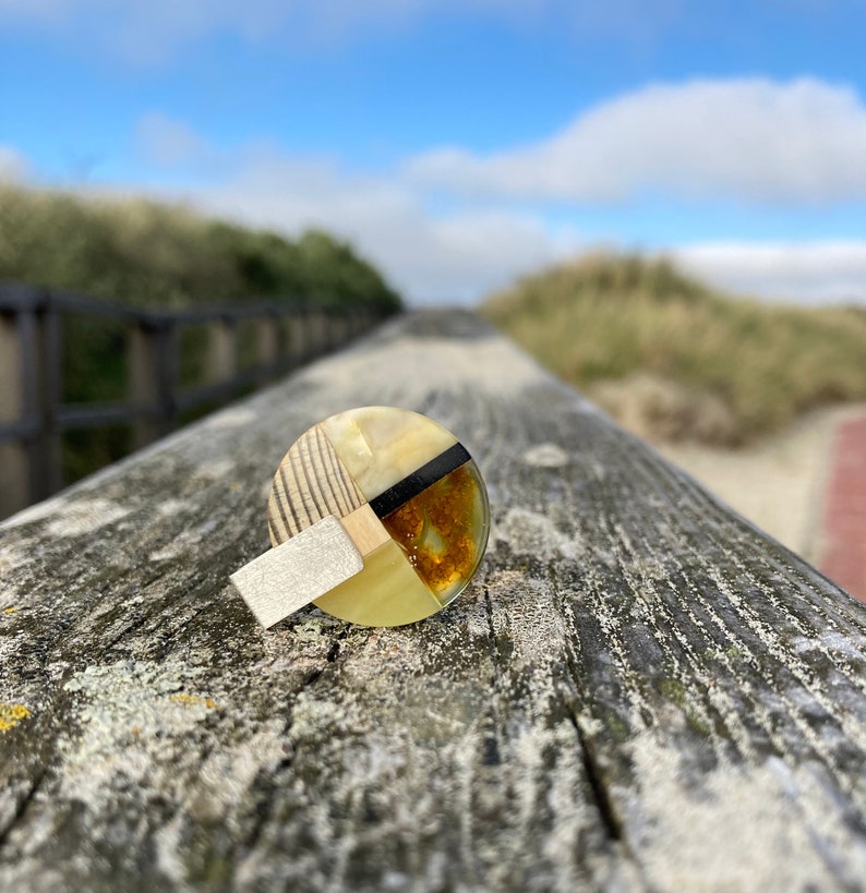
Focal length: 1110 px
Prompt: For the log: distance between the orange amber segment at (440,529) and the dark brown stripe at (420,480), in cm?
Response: They're about 1.0 centimetres apart.

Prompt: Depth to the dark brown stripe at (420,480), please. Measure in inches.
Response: 7.9 inches.

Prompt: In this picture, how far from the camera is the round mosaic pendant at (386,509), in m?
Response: 0.199 metres.

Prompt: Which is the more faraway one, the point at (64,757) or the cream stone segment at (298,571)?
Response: I think the cream stone segment at (298,571).

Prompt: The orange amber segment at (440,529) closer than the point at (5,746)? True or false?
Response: false

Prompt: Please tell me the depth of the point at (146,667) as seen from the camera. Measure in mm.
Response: I'd say 189 millimetres.

